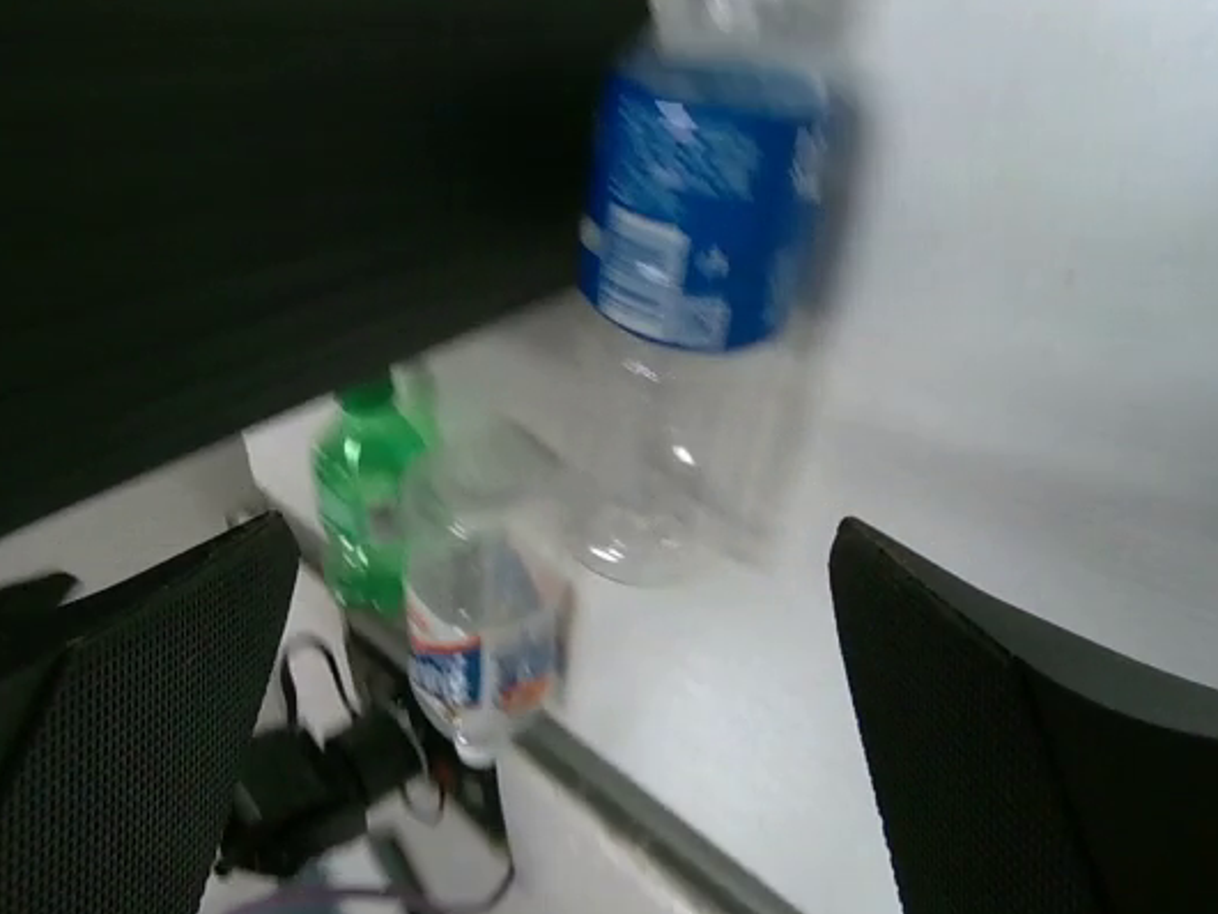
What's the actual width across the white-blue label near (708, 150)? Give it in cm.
6.0

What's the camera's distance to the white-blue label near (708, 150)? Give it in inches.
8.5

